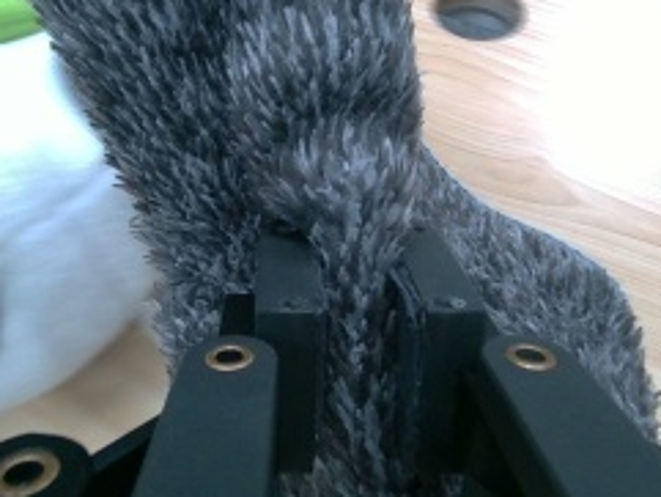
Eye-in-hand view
the fluffy grey cloth at pixel (264, 75) camera distance: 0.09 m
pixel (78, 410) distance from viewpoint: 0.22 m
depth of pixel (549, 204): 0.26 m
pixel (547, 196) vs pixel (31, 89) nearer: pixel (31, 89)
est. distance the fluffy grey cloth at pixel (264, 75) to pixel (31, 89): 0.12 m
pixel (283, 319) ↔ pixel (549, 204) distance: 0.22 m
